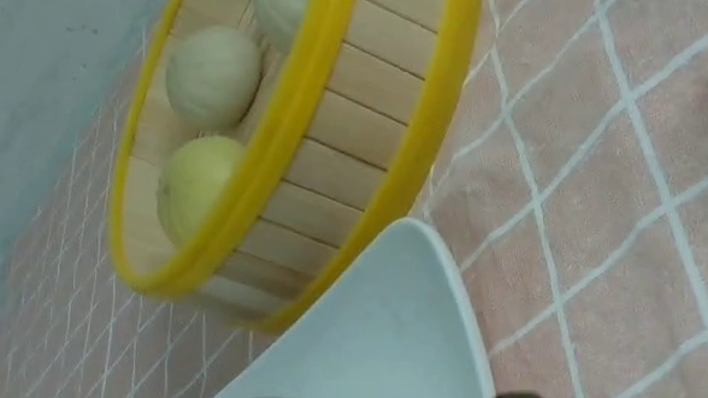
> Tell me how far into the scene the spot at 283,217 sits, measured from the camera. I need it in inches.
16.2
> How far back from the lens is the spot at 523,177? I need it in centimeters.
35.7
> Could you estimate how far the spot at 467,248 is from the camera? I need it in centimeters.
37.1
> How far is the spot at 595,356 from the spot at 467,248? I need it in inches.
3.2
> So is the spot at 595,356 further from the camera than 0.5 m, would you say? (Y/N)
N.
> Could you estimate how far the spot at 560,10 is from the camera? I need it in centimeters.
36.6
